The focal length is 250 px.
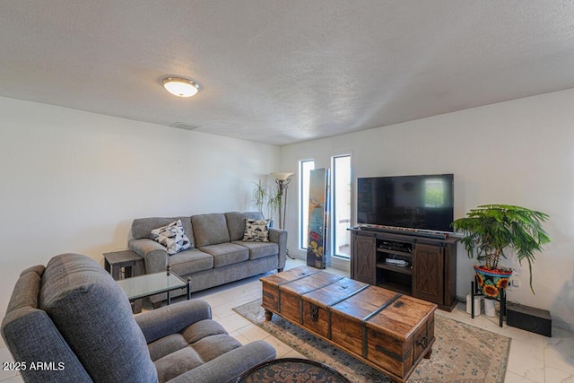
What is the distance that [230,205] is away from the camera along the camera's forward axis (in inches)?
190

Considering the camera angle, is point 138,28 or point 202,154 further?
point 202,154

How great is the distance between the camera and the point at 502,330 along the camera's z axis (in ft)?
8.29

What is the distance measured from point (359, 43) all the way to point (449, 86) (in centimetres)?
128

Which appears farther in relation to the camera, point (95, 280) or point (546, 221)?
point (546, 221)

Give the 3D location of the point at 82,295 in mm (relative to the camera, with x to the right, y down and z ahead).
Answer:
(-659, 335, 815)

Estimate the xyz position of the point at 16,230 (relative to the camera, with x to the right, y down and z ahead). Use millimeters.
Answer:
(-3047, 445, 2855)

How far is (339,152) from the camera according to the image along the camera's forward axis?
178 inches

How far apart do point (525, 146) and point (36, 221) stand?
5591 millimetres

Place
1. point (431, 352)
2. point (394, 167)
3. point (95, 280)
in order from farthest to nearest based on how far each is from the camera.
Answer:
point (394, 167) → point (431, 352) → point (95, 280)

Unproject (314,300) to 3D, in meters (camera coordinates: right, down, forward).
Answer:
(0.24, 0.96, 2.22)

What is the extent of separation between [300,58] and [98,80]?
6.24ft

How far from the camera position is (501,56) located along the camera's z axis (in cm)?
192

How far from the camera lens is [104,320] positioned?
857mm

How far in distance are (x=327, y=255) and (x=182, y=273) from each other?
8.26 feet

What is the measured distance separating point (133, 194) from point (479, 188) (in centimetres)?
460

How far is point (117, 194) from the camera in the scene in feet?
11.6

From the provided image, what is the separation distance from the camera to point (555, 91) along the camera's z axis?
2.56 meters

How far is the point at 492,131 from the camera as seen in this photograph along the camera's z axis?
9.70 ft

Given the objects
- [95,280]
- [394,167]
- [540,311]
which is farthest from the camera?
[394,167]

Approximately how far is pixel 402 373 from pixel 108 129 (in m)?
4.21

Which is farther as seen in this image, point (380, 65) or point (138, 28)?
point (380, 65)

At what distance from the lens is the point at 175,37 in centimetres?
170
